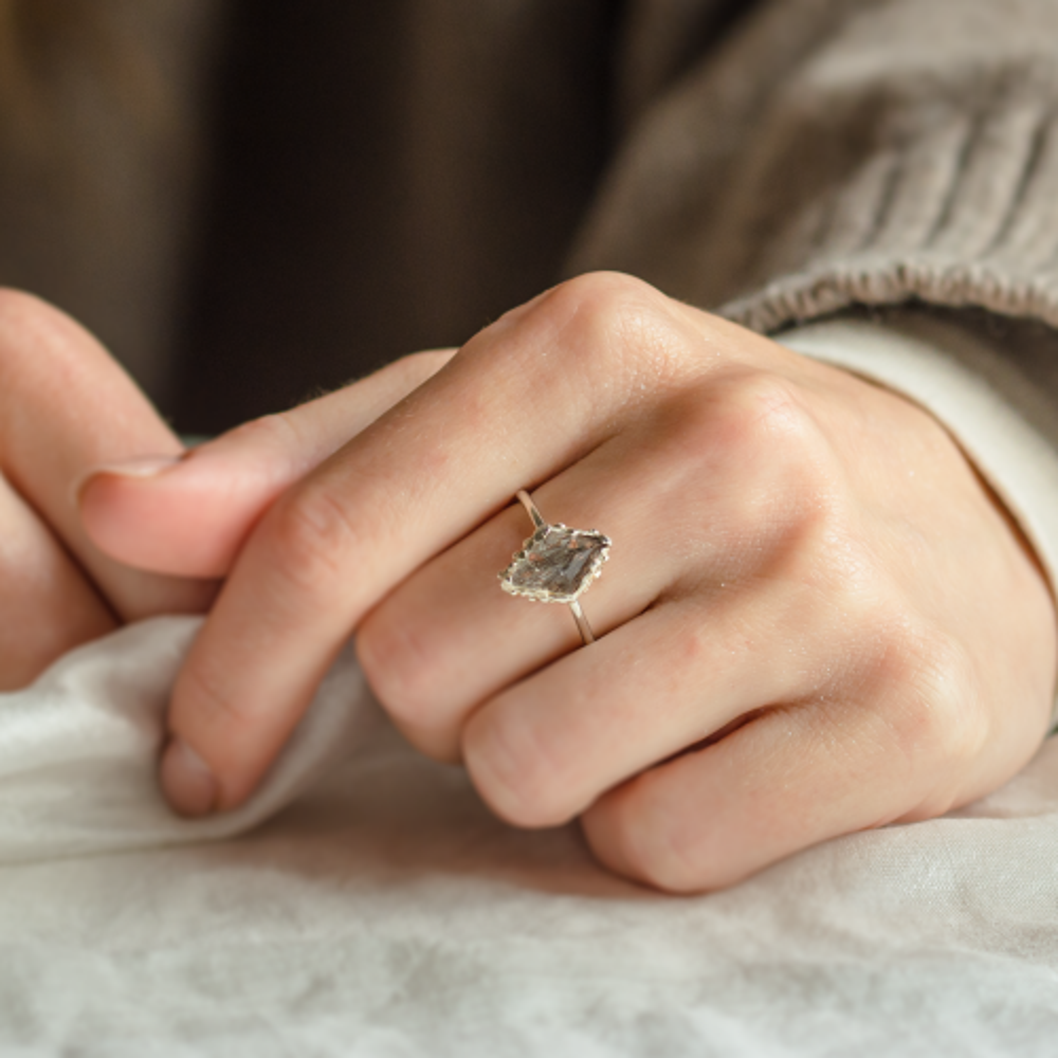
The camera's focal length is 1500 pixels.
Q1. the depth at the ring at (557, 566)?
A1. 0.159m

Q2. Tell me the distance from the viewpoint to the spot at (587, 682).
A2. 0.161m

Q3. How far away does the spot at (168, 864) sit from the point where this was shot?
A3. 0.174m

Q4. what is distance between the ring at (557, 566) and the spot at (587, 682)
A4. 0.013m

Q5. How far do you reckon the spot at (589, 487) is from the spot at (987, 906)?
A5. 0.060m

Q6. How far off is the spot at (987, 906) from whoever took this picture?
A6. 0.153m

